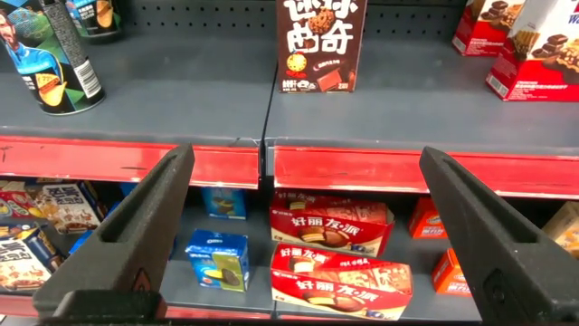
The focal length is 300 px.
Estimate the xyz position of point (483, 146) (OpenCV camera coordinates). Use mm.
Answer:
(196, -15, 301)

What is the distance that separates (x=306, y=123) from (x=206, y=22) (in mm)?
300

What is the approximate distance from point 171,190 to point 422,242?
63.6 centimetres

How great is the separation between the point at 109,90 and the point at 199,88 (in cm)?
10.9

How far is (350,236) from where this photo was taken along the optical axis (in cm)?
57.6

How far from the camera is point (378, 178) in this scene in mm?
295

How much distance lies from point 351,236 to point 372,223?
0.177 ft

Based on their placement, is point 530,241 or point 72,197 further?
point 72,197

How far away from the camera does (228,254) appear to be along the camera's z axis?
49.3cm

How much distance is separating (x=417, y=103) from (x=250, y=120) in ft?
0.646

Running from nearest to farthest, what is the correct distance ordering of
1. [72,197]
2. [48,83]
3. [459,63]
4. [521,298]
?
[521,298], [48,83], [459,63], [72,197]

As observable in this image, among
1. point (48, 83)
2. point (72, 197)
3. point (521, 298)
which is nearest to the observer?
point (521, 298)

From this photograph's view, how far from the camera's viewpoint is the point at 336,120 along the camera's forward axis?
31.7cm

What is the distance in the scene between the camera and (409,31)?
48.8cm

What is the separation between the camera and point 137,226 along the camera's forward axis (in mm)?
79

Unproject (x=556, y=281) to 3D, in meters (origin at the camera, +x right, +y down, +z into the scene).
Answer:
(0.059, 0.027, 0.066)

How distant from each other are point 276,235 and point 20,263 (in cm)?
45.7

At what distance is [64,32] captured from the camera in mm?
288

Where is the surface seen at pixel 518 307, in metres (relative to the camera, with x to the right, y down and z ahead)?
(0.054, 0.035, 0.070)

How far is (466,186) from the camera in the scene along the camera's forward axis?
0.315ft

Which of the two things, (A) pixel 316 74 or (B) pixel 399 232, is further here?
(B) pixel 399 232

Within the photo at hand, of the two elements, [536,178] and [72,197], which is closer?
[536,178]

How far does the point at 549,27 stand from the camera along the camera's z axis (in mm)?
312
